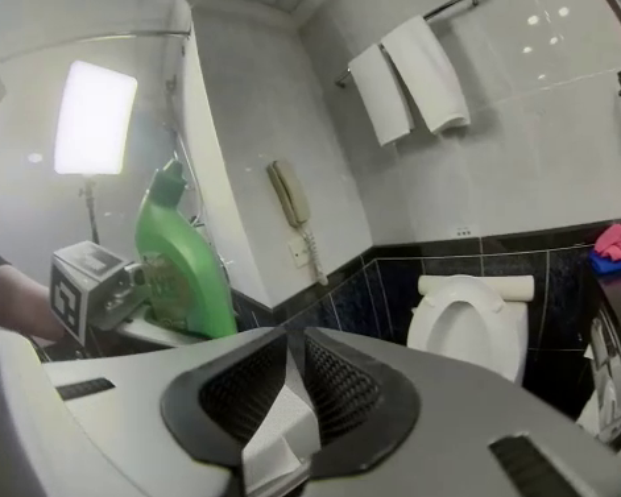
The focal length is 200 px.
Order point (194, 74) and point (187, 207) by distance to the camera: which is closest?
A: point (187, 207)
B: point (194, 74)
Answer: B
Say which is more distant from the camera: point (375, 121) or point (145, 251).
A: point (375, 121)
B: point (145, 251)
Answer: A
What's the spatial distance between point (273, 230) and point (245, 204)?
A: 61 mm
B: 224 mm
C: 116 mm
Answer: C
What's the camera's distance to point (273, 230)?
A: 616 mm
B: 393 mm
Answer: A
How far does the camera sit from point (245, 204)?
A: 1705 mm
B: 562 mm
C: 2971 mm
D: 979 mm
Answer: B
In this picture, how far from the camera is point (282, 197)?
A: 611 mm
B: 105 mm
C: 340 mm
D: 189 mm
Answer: A
